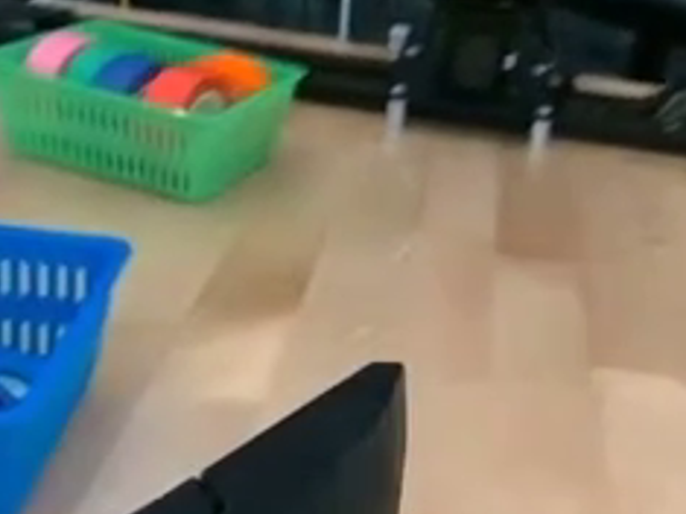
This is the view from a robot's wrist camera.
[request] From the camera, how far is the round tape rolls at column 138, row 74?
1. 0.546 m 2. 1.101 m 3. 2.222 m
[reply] 1. 0.546 m
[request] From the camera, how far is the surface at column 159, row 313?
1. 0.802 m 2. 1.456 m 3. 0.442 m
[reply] 3. 0.442 m
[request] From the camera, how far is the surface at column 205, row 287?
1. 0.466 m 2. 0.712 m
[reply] 1. 0.466 m
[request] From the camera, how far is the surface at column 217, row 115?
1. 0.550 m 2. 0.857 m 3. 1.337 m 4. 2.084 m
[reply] 1. 0.550 m
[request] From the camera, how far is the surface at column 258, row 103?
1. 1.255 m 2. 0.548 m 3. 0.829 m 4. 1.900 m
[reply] 2. 0.548 m
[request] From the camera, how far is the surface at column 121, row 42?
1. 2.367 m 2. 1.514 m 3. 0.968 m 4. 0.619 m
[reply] 4. 0.619 m
